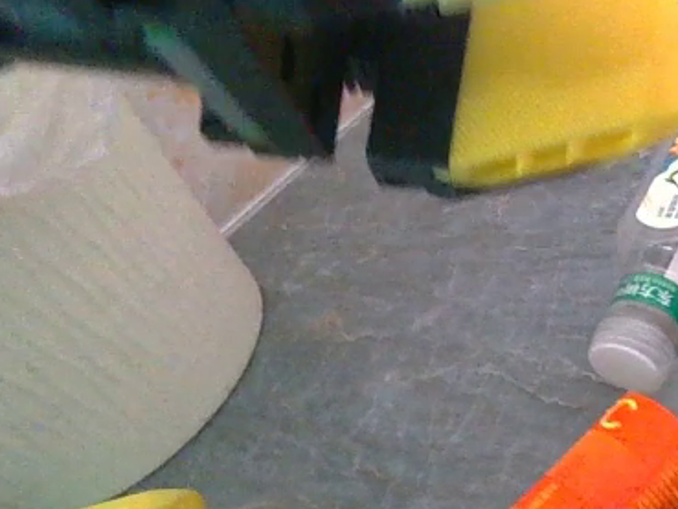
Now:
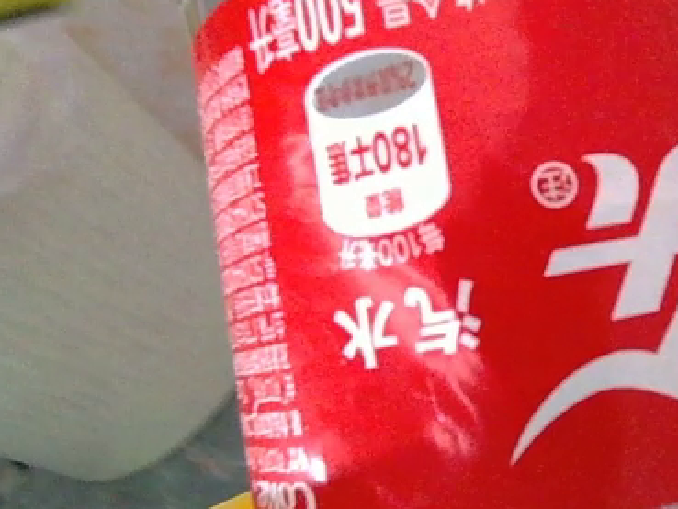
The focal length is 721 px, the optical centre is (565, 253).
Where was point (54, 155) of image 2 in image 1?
[68, 161]
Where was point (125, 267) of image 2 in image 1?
[112, 288]
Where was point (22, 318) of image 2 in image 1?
out of view
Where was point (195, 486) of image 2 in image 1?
out of view
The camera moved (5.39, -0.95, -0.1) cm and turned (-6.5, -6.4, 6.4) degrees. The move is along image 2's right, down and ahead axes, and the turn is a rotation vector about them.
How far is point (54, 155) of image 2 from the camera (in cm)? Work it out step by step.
In image 1: (68, 161)
Lens distortion: too large to triangulate
Depth by eye ~ 35.5 cm
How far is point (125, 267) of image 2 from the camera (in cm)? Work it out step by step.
In image 1: (112, 288)
Lens distortion: small
Corrected for the turn = (112, 288) rotated by (6.5, 6.4, -6.4) degrees = (220, 249)
Disparity in x = 220 - 125 = 95 px
Pixels from centre = 220 - 565 = -345 px
Depth = (focal length * move right - pixels from centre * move ahead) / disparity = (721 * 5.39 - (-345) * (-0.1)) / 95 = (3886.19 - 34.5) / 95 = 3851.69 / 95 = 40.5 cm
